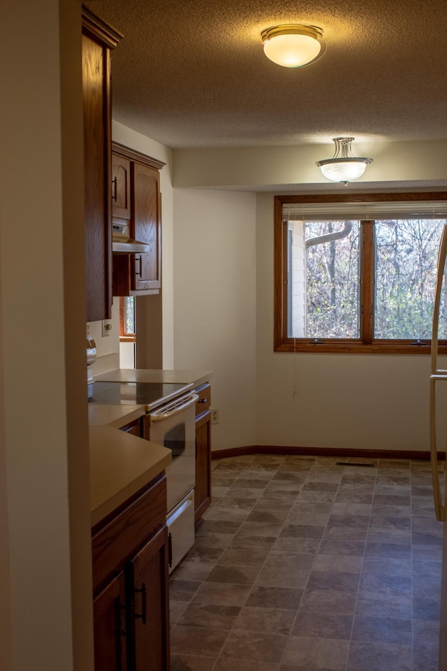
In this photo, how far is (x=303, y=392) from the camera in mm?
6098

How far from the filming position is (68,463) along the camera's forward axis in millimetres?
1416

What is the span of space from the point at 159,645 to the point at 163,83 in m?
2.63

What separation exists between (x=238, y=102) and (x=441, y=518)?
8.42 ft

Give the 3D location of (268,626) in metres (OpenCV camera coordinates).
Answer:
(0.19, 1.25, 3.10)

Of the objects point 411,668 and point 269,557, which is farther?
point 269,557

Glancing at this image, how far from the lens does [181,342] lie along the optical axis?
5695mm

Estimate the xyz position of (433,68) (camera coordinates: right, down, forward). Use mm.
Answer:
(983, -1247, 3379)

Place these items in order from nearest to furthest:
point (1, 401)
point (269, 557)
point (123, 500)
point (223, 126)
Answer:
point (1, 401) → point (123, 500) → point (269, 557) → point (223, 126)

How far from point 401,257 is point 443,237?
12.0ft

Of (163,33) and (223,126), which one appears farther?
(223,126)

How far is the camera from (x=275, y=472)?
5605 mm

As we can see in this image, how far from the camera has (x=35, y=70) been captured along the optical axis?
52.9 inches

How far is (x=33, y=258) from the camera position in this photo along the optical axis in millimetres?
1369

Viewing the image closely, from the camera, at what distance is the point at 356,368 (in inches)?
235

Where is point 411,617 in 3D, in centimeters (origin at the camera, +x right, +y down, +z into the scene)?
(82, 123, 315)

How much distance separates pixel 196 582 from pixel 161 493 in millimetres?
1445

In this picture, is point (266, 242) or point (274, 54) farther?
point (266, 242)

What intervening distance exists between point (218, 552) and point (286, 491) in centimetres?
123

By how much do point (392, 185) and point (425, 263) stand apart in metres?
0.75

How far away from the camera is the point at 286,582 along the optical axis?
3553mm

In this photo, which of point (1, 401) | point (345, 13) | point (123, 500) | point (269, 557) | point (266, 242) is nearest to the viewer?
point (1, 401)

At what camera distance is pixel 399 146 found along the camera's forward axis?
531cm
